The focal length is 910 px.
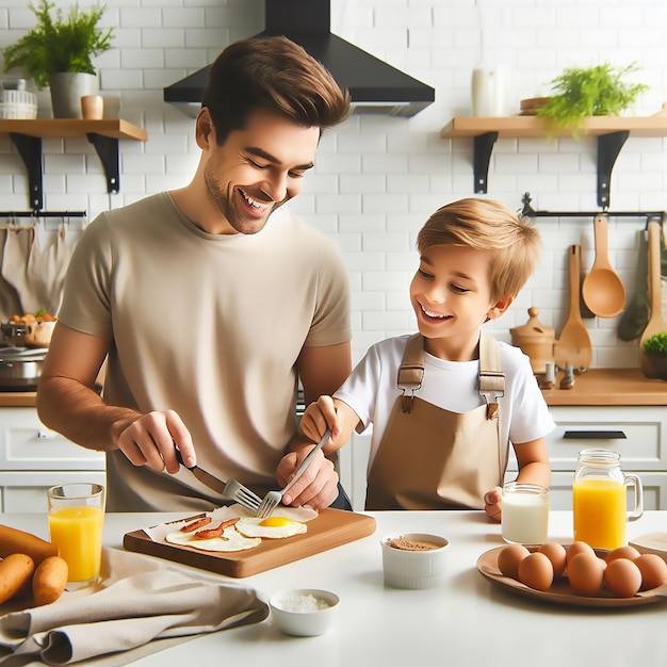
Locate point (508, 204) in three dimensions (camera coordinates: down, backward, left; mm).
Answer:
(-567, -3977, -768)

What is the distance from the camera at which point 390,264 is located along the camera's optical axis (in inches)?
156

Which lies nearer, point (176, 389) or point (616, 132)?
point (176, 389)

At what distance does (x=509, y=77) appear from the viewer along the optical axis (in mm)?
3916

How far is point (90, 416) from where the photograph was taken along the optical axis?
1841 mm

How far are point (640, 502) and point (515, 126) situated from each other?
229 centimetres

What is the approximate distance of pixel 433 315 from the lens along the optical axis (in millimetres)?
2008

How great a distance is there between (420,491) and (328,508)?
338 mm

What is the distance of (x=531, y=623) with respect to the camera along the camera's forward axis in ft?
4.03

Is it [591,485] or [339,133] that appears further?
[339,133]

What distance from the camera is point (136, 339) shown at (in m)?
2.01

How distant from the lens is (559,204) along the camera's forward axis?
398 centimetres

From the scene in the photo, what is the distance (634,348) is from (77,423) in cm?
287

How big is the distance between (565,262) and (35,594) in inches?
124

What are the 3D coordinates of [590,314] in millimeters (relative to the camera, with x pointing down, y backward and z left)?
(-82, -4016, -1138)

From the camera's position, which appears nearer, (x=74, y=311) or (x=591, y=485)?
(x=591, y=485)

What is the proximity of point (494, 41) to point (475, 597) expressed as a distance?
10.2ft

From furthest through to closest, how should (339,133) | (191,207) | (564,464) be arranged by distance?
(339,133)
(564,464)
(191,207)

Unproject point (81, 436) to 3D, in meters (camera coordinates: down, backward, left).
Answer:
(0.21, -1.86, 0.52)

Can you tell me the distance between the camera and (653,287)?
3.92 m

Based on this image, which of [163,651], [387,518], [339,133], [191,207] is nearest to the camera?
[163,651]

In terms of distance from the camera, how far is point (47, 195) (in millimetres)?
3969

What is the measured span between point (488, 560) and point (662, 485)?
84.6 inches
